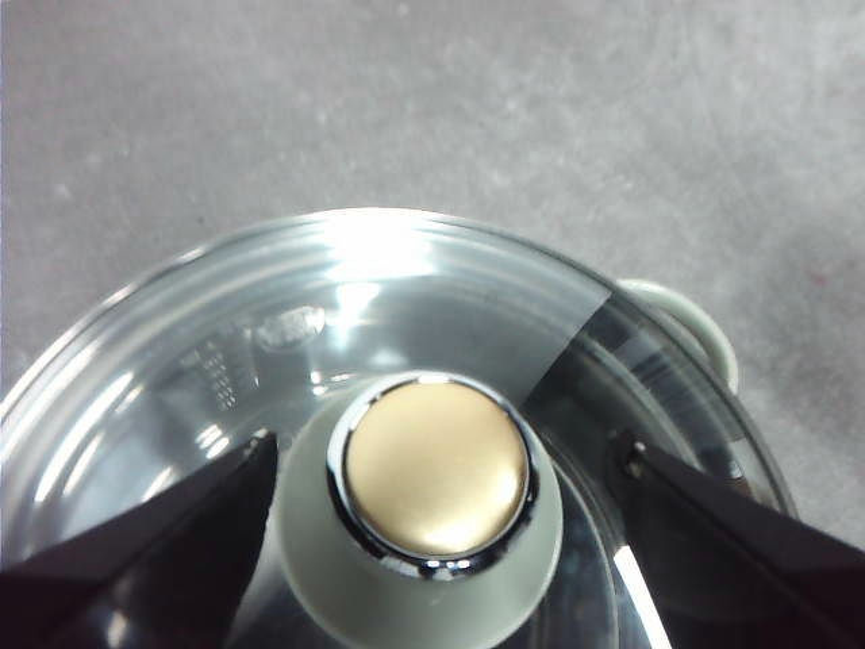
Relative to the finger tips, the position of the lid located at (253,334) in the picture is higher.
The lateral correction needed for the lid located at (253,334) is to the left.
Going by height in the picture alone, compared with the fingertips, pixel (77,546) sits lower.
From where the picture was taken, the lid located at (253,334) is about 8.8 in away.
